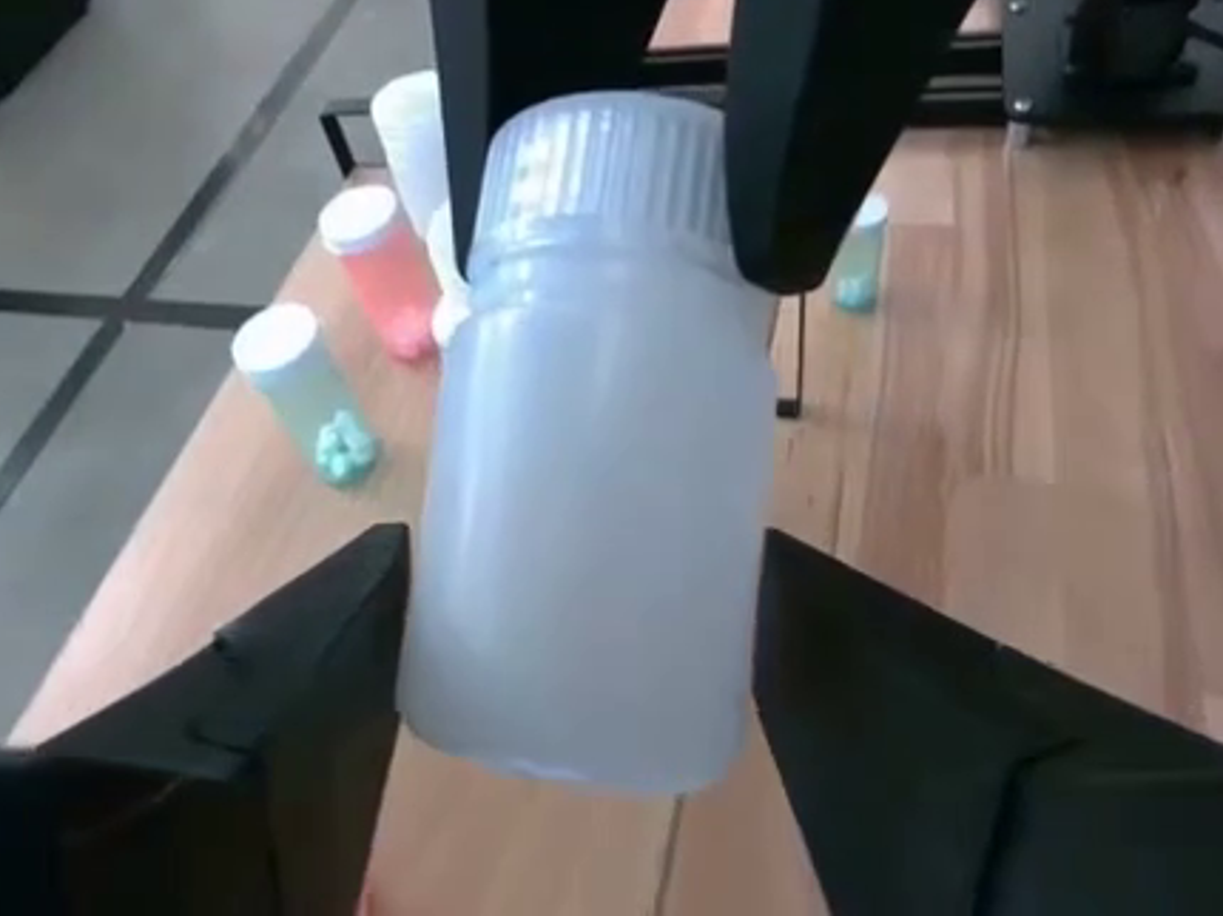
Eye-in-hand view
Set the gripper width for the white bottle near (578, 630): how wide is it? Use inches. Tell me briefly.
About 1.4 inches across.
Give me the range from the camera to the pink vial. Use inches. Tell me briefly.
The pink vial sits about 11.6 inches away.
In the real world, how long is the white bottle near (578, 630)? Use inches. Tell me briefly.
Around 2.7 inches, longest side.
